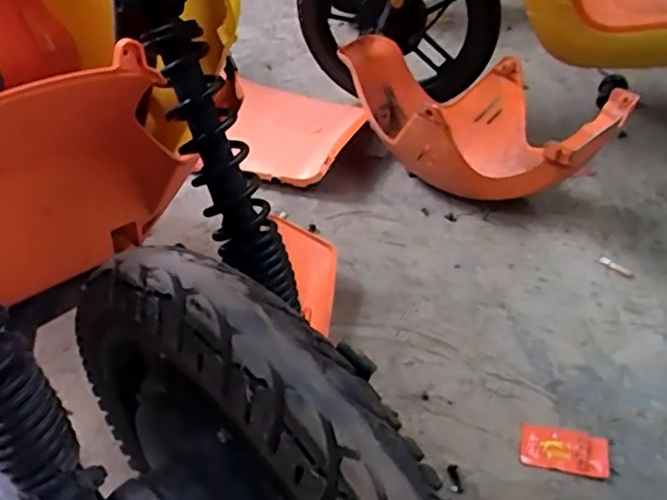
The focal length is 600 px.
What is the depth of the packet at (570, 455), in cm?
63.8
